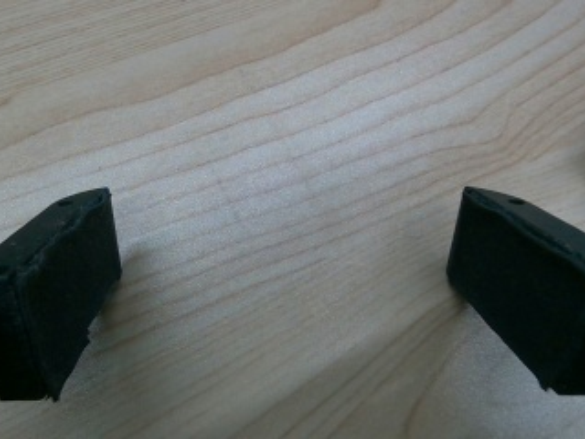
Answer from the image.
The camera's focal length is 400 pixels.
**Question:** Quick one: depth of the spot at x=88, y=116?
Options: 4.5 in | 2.5 in | 8.1 in | 14.7 in
**Answer:** 4.5 in

**Question:** I'd like the distance from the camera to the spot at x=415, y=375.
Options: 3.7 in | 6.3 in
**Answer:** 3.7 in

**Question:** Is the camera closer to the spot at x=461, y=213 than to the spot at x=450, y=74?
Options: Yes | No
**Answer:** Yes

**Question:** If I'm looking through this camera, how far away is the spot at x=117, y=341?
Options: 2.1 in | 3.5 in
**Answer:** 3.5 in

**Question:** Say the depth of the spot at x=289, y=21.
Options: 5.4 in | 2.7 in
**Answer:** 5.4 in

**Question:** What's the distance between the spot at x=88, y=116 and the spot at x=439, y=26?
Options: 9.7 in | 4.7 in
**Answer:** 4.7 in

**Question:** Tell me the distance from the camera to the spot at x=439, y=26.
Options: 1.3 in | 11.3 in | 5.5 in | 2.7 in
**Answer:** 5.5 in

